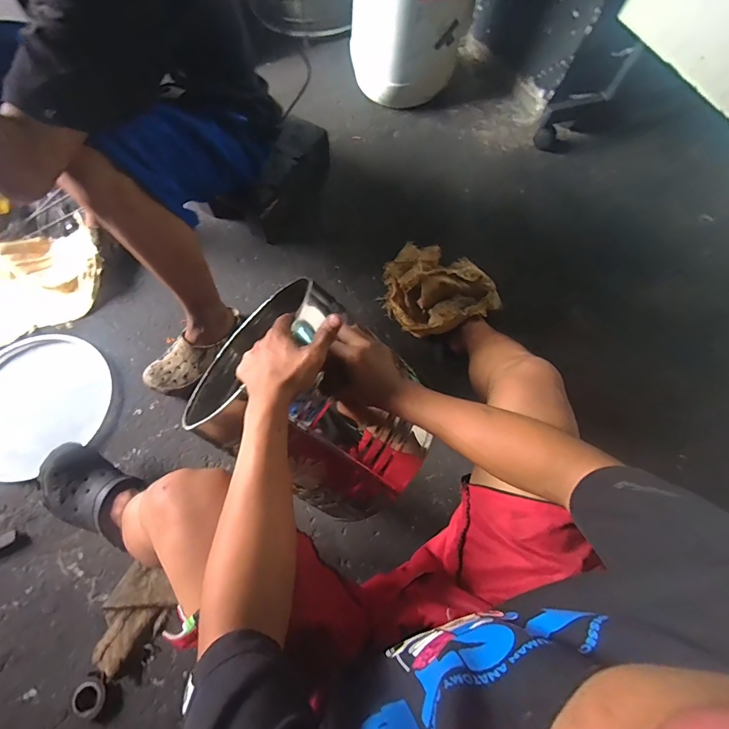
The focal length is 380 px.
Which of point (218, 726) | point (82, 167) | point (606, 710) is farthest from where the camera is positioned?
point (82, 167)

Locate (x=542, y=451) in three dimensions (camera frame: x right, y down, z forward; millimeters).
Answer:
(180, 88, 396)

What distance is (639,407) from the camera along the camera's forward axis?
125.0 cm

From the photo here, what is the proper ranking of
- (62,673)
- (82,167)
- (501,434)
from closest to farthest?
(501,434) < (82,167) < (62,673)

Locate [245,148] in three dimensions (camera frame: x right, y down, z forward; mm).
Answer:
(-238, -430, 723)

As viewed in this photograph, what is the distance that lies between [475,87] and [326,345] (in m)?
1.370

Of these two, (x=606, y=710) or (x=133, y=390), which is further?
(x=133, y=390)

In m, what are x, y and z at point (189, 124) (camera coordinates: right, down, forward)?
(-0.286, -0.390, 0.587)

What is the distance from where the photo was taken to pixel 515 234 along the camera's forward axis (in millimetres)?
1145

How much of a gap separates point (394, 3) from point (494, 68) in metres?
0.481

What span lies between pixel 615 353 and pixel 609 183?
1.897ft

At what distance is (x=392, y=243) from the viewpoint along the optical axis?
38.13 inches

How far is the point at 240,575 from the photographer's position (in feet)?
1.035

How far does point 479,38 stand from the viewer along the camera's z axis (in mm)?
1220

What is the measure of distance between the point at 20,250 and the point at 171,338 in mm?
442

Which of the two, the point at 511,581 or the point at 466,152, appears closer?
the point at 511,581

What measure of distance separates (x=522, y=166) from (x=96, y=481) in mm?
1244

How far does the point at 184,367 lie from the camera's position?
2.672 ft

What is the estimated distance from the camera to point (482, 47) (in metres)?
1.225

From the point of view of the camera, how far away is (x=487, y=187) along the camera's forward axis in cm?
108.9

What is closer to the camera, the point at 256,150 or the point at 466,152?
the point at 256,150

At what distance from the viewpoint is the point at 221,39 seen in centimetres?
60.6

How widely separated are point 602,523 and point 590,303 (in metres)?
0.983
